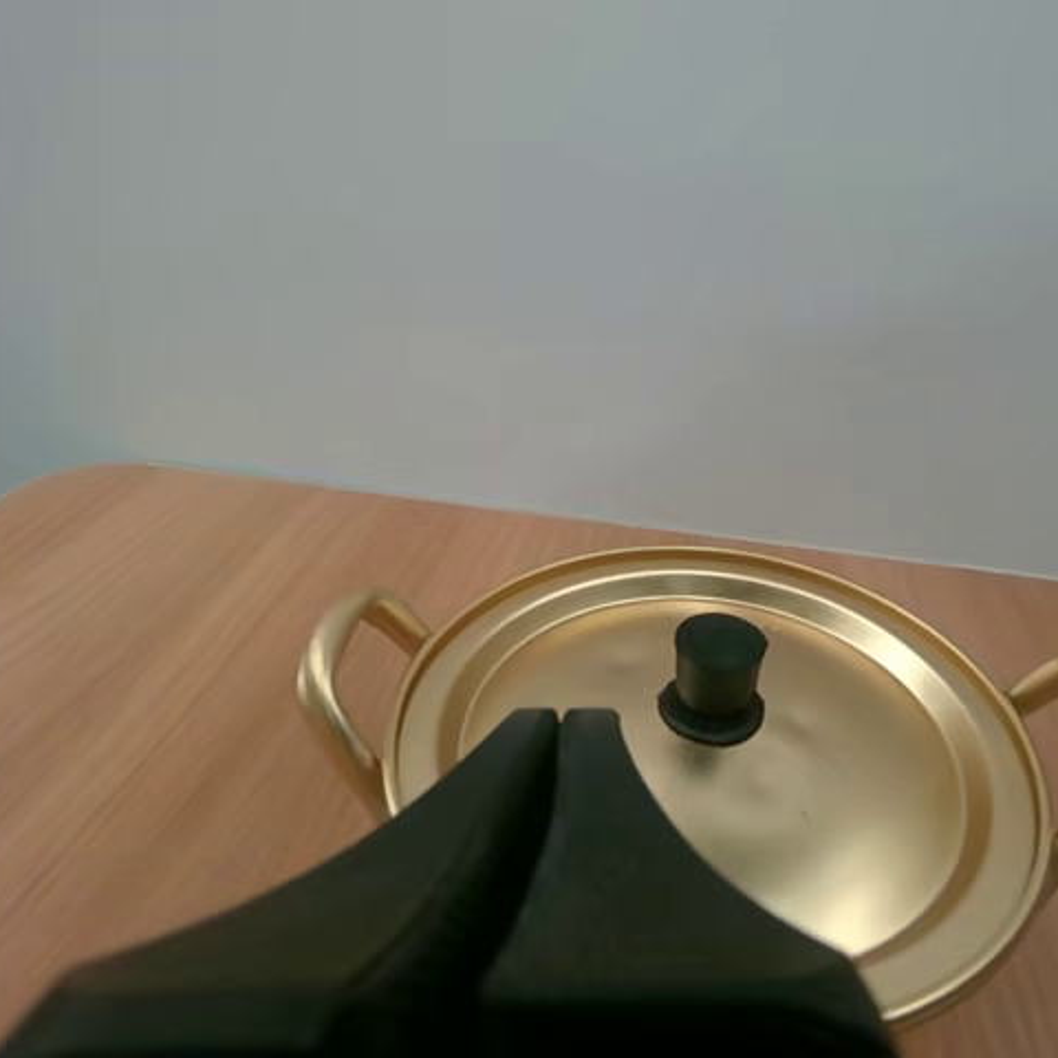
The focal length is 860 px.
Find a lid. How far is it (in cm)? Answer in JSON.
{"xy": [878, 814], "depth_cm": 20.8}
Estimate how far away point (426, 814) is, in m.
0.084
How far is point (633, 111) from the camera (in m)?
0.345
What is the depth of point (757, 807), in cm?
20.1
